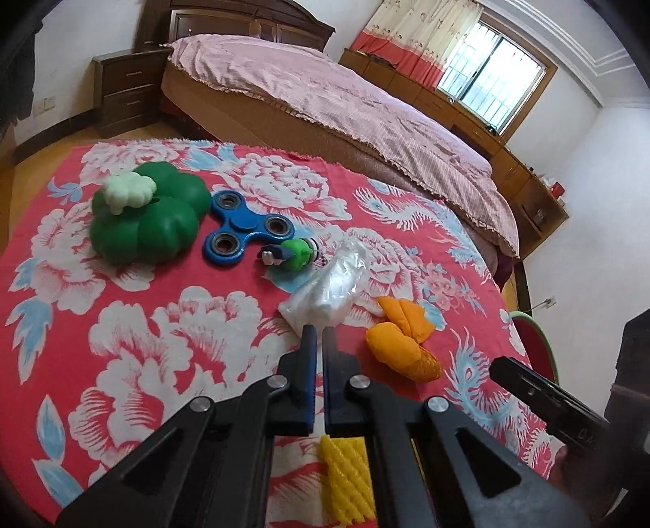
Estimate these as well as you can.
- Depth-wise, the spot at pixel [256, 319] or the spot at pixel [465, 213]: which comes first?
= spot at pixel [256, 319]
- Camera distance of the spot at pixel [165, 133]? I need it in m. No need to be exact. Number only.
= 1.09
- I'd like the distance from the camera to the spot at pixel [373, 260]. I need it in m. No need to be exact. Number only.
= 0.22
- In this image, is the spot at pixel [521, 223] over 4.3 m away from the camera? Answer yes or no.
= no
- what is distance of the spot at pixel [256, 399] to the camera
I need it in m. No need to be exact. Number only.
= 0.07
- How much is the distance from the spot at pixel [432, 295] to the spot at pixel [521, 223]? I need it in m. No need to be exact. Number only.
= 2.62
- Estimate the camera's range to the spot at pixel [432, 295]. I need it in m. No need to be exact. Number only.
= 0.23
